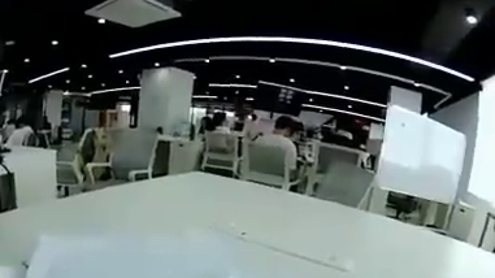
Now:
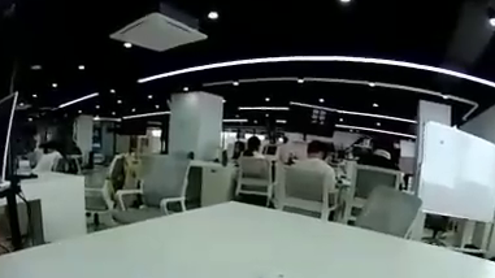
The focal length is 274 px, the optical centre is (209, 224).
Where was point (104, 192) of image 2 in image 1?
[74, 166]
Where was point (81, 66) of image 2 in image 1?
[54, 42]
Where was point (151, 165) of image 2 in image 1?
[120, 139]
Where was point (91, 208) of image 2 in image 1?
[62, 181]
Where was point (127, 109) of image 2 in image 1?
[97, 84]
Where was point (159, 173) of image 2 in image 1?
[127, 147]
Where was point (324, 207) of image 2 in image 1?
[285, 180]
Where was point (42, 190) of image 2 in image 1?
[16, 163]
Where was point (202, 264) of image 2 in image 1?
[165, 218]
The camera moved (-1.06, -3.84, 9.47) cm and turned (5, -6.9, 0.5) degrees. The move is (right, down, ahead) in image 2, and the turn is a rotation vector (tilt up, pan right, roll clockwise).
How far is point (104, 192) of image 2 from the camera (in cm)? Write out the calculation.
Same point in image 1: (74, 166)
Lens distortion: too large to triangulate
Estimated depth ≈ 237.1 cm
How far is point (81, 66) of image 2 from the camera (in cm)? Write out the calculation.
Same point in image 1: (54, 42)
Lens distortion: too large to triangulate
Estimated depth ≈ 413.0 cm
